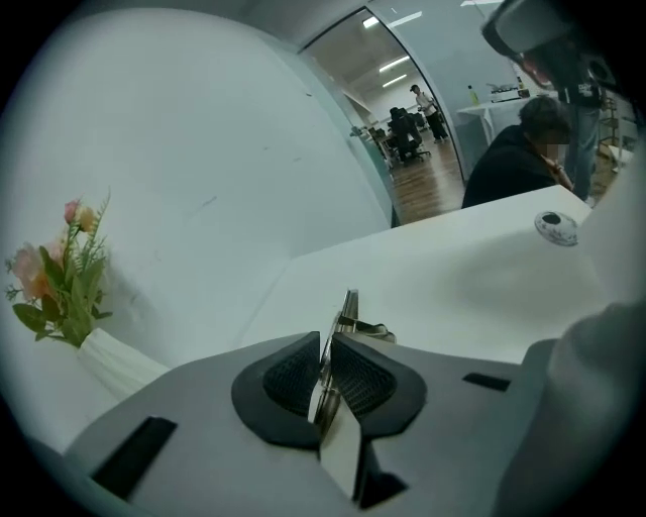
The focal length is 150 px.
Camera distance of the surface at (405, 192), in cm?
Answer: Somewhere near 189.4cm.
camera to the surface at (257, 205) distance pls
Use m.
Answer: 0.368m, roughly.
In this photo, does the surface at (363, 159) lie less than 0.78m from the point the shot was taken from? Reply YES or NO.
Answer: NO
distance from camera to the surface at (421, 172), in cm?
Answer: It's about 205.2cm away.
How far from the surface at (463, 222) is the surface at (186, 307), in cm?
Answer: Somewhere around 46.5cm.
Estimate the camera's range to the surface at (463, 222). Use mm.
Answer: Roughly 166mm.
